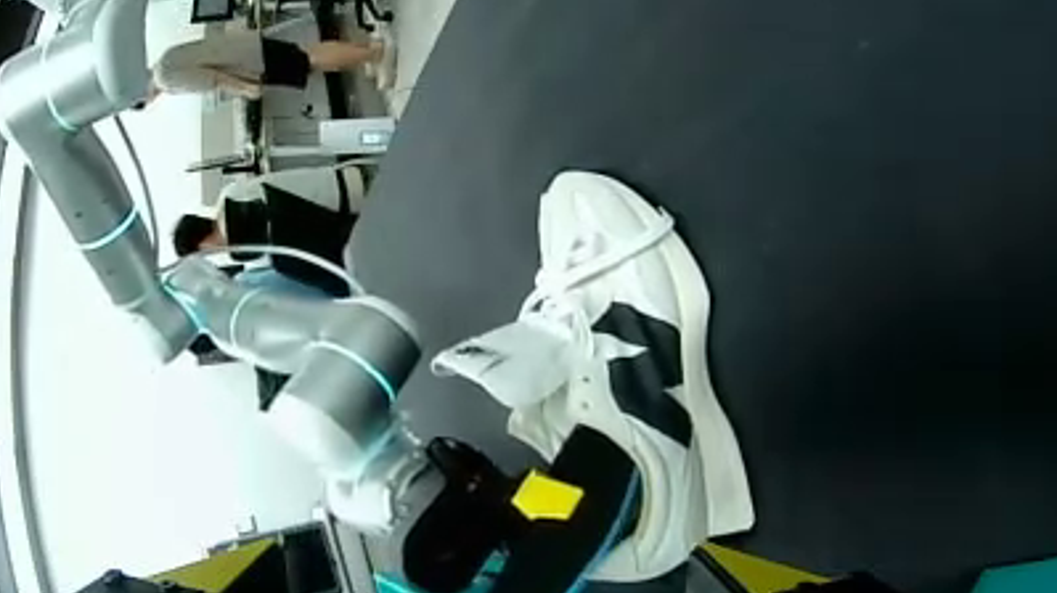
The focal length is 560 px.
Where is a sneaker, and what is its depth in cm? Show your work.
Pixel: (602, 353)
Opposite edges: (533, 445), (709, 309)
Size in pixels = sqrt((709 - 533)^2 + (445 - 309)^2) = 222 px
Real size: about 14.5 cm
Depth = focal length * real size / size in pixels = 560 * 14.5 / 222 = 36.6 cm
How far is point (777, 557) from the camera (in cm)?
31.3
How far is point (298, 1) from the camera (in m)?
3.164
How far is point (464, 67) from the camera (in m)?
0.600
